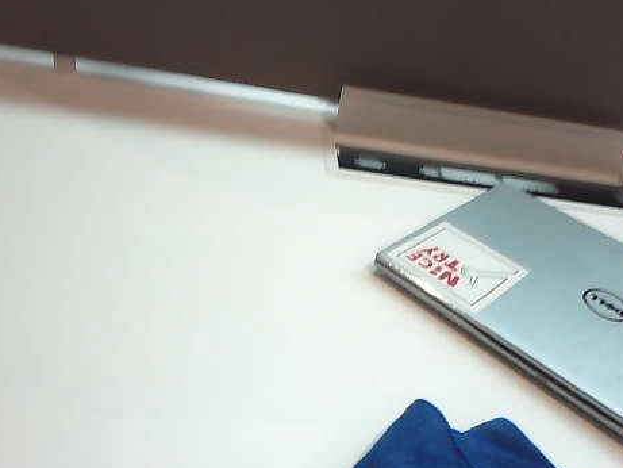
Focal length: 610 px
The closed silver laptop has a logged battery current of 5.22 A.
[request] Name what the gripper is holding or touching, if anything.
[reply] Nothing that can be seen
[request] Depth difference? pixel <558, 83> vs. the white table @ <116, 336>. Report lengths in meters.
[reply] ~0.316 m
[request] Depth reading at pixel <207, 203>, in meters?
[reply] ~0.563 m
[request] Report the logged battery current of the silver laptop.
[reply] The silver laptop's logged battery current is 5.22 A.
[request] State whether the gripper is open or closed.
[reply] Can't tell, gripper not visible
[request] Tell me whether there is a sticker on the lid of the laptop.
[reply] Yes, there is a sticker on the laptop's lid.
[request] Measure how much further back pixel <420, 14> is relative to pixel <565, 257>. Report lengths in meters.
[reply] ~0.128 m
